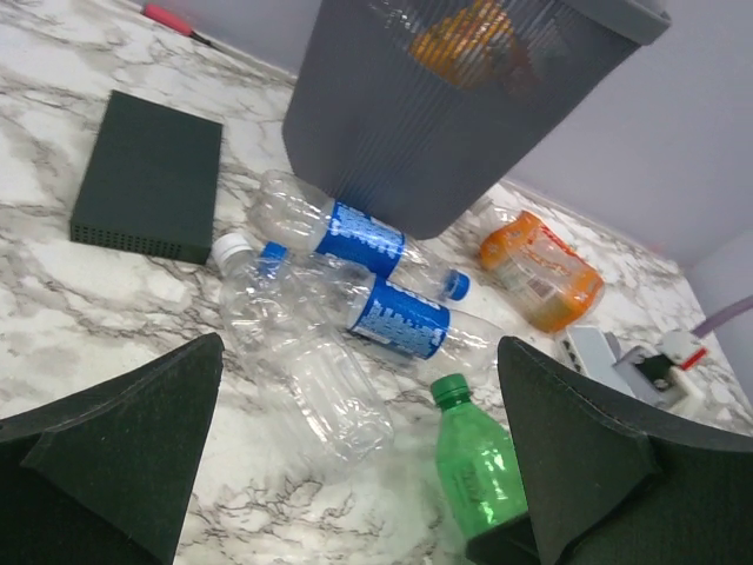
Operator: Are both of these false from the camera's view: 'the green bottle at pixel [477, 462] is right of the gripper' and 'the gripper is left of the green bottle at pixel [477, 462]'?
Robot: No.
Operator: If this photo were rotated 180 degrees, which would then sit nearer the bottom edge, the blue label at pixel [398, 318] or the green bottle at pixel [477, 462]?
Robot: The blue label.
